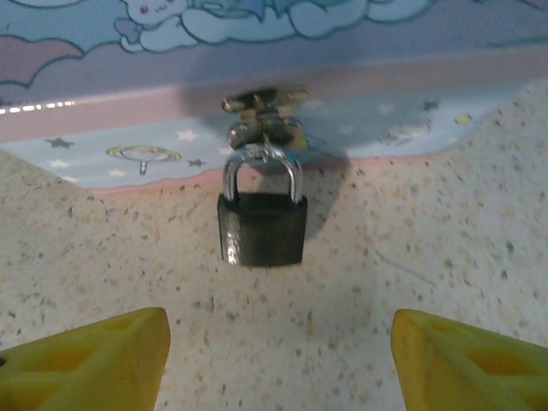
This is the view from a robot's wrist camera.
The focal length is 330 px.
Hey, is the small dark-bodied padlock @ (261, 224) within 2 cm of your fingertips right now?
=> Nope
